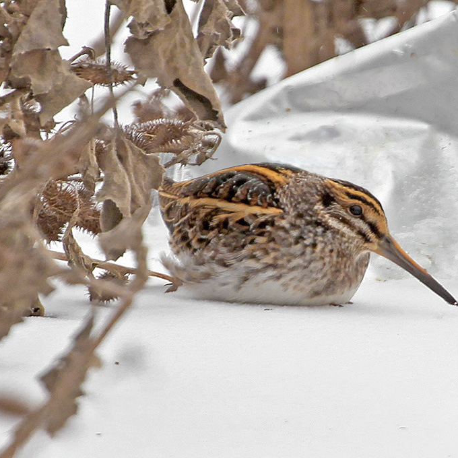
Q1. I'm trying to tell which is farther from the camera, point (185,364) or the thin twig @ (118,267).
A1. The thin twig @ (118,267)

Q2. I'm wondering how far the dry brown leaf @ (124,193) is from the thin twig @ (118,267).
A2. Roughly 10.8 centimetres

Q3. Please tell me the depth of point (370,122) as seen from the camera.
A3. Roughly 75.0 centimetres

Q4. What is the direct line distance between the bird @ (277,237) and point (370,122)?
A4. Roughly 17.2 centimetres

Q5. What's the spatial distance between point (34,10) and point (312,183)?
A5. Roughly 19.3 centimetres

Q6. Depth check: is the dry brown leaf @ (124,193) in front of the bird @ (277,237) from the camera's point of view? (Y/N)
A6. Y

